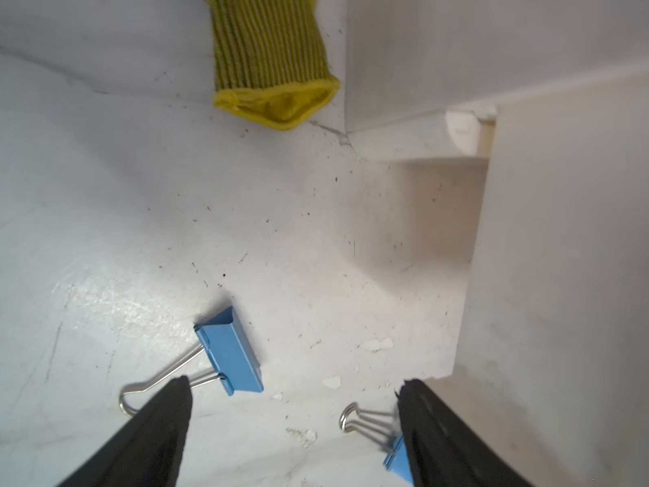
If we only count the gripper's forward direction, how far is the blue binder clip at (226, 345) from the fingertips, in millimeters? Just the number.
60
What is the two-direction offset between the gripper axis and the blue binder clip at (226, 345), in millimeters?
left: 45 and down: 42
